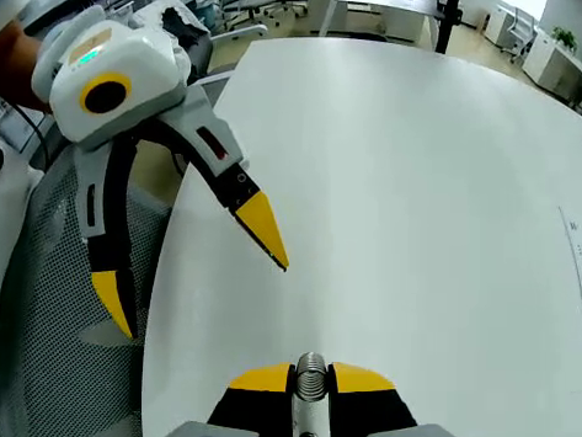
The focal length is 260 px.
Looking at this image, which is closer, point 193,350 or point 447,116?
point 193,350

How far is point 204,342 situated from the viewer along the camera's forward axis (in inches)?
8.50

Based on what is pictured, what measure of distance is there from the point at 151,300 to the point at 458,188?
15.01 inches

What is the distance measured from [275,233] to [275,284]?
0.101 m

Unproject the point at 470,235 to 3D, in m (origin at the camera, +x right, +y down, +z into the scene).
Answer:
(0.202, 0.015, 0.243)

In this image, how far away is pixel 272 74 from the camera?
16.88 inches

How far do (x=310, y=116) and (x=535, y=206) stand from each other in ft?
1.190

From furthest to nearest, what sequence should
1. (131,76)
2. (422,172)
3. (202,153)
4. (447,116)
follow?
(447,116), (422,172), (202,153), (131,76)

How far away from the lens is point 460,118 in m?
0.343

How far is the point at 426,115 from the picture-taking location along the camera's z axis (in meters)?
0.347

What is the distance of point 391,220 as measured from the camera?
0.261 m

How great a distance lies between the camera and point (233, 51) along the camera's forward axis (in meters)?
2.166

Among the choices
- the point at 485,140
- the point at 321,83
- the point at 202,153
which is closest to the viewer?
the point at 202,153

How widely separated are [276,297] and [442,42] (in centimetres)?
86.5

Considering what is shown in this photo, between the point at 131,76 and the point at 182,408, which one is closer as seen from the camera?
the point at 131,76

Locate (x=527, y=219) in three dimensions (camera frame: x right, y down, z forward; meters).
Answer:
(0.318, -0.008, 0.244)

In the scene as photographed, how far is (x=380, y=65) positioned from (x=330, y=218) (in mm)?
371

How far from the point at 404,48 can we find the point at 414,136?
0.347 m

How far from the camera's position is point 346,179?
0.292 m

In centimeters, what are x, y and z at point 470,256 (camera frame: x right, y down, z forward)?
(19.4, 3.8, 23.1)

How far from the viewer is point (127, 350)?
219 mm

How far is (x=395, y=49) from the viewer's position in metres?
0.476

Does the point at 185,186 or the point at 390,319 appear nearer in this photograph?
the point at 390,319
